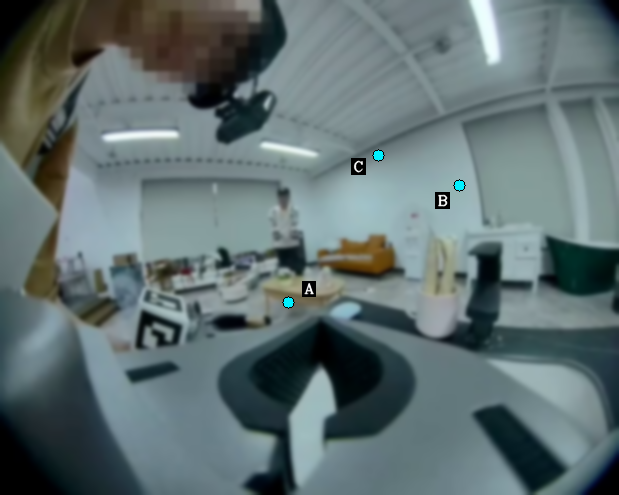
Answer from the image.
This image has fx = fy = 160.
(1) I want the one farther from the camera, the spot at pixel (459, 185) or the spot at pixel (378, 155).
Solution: spot at pixel (378, 155)
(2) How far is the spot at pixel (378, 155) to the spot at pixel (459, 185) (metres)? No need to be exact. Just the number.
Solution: 1.6
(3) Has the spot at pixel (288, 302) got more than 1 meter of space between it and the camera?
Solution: yes
